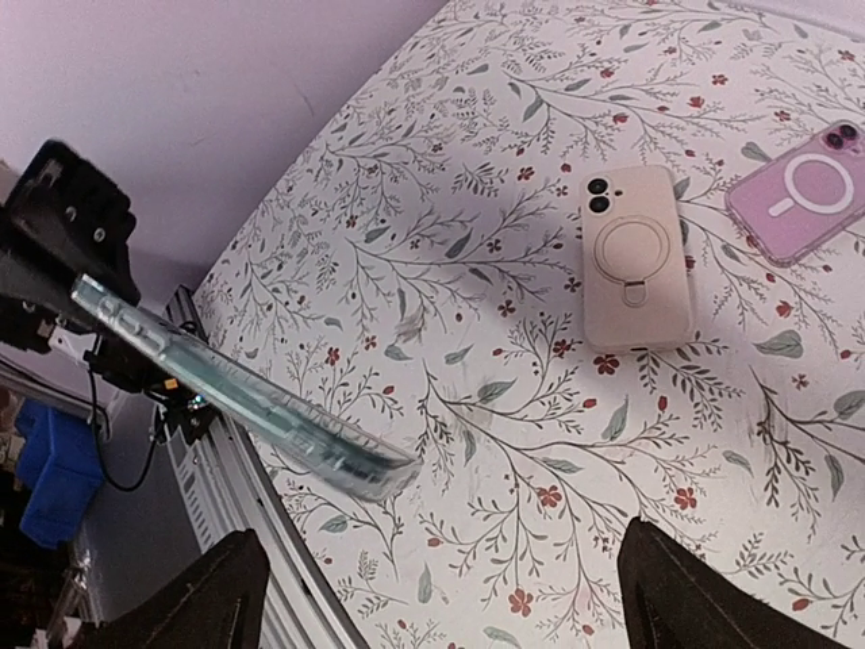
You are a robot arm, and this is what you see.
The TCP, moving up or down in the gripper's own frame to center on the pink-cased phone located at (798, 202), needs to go 5.8 cm up.
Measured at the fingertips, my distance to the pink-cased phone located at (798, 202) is 32.8 cm.
